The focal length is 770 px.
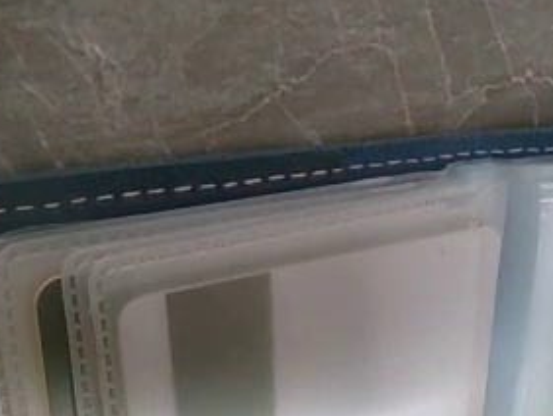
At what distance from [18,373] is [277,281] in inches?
1.23

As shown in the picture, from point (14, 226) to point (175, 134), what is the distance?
0.86 inches

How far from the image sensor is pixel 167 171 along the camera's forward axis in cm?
9.4

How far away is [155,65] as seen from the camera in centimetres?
9.2

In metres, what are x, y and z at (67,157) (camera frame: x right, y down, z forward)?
(-0.024, -0.006, 0.090)

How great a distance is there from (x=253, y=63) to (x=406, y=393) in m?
0.049

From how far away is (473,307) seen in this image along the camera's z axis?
10.7cm

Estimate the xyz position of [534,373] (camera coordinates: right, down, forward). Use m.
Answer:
(0.042, 0.027, 0.121)

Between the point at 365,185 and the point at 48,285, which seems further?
the point at 365,185

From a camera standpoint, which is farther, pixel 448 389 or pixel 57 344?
pixel 448 389

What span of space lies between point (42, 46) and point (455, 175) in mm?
57

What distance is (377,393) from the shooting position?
4.07 inches

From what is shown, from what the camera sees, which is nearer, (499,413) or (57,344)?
(57,344)

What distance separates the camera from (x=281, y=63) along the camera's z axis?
0.098m

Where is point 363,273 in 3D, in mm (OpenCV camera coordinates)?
(11, 8, 97)

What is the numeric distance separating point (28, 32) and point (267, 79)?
28 millimetres

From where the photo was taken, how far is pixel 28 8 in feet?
0.278

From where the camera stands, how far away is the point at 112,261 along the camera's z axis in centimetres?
8.4

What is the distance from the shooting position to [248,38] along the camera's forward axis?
0.096 metres

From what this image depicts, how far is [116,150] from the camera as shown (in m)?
0.092
